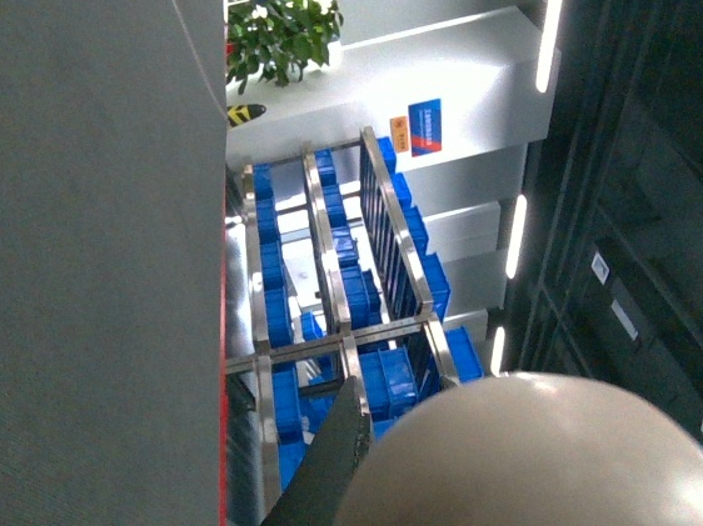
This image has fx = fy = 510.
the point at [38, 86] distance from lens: 0.410 m.
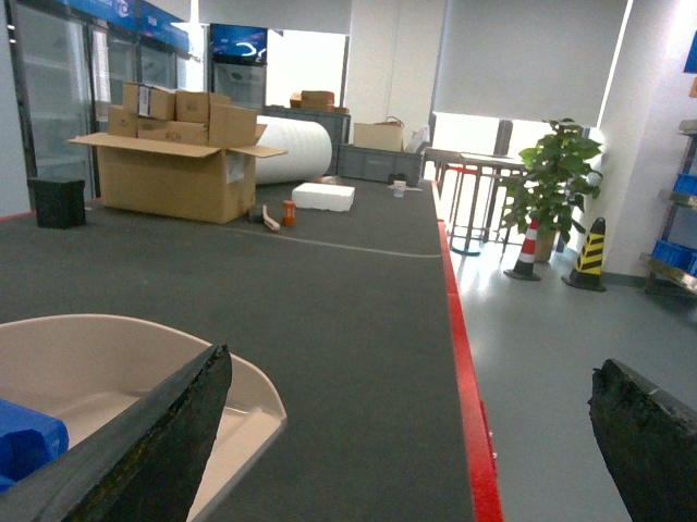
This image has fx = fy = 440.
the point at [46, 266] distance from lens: 0.969 m.
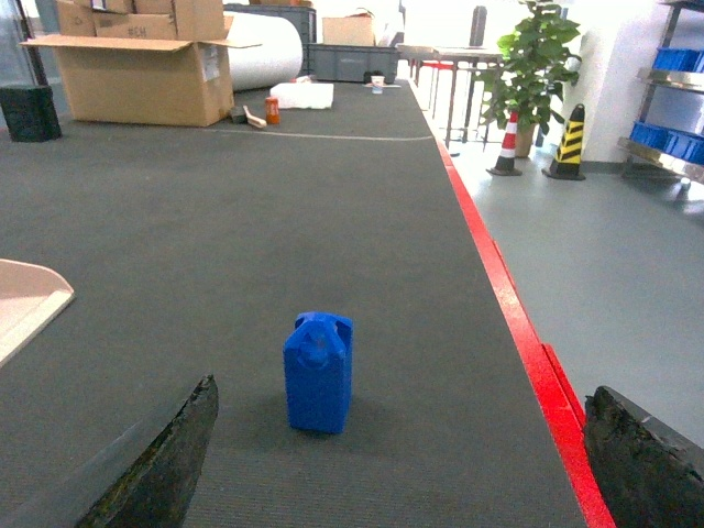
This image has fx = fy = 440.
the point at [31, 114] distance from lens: 1.180 m.
